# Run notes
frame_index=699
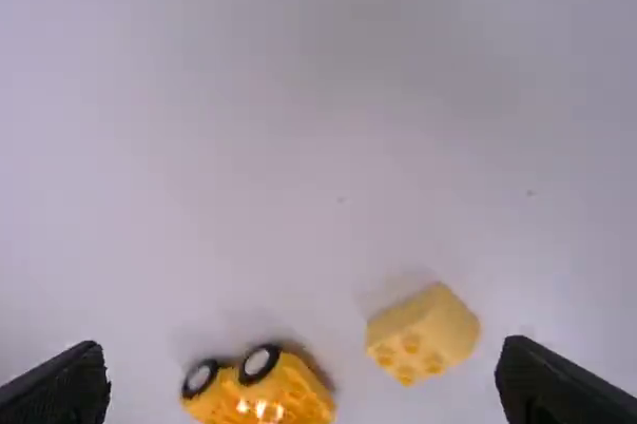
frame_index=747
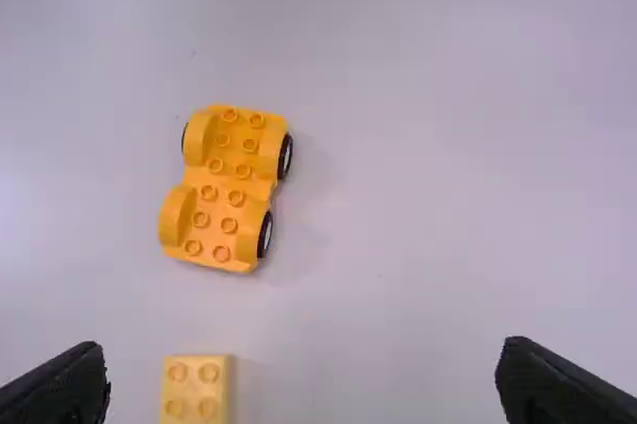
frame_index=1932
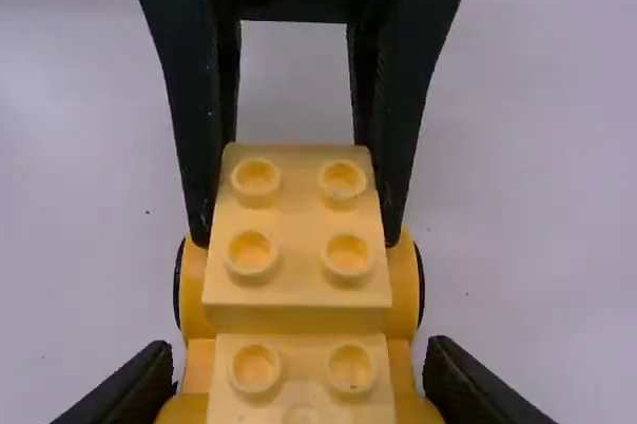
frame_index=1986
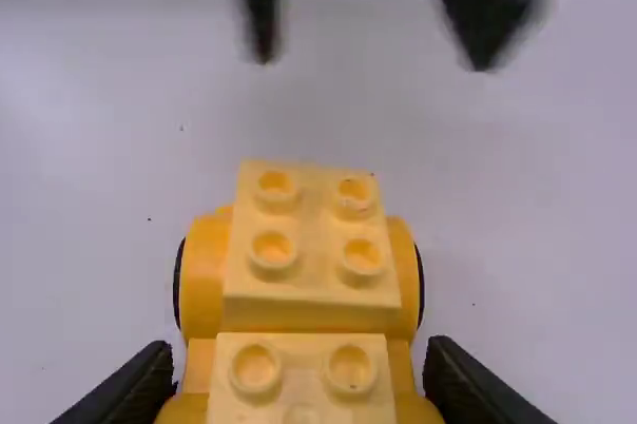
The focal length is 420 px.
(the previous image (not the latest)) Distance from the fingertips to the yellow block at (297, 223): 36 mm.
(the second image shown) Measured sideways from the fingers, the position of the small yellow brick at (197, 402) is 52 mm left.
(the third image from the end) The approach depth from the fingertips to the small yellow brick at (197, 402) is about 71 mm.
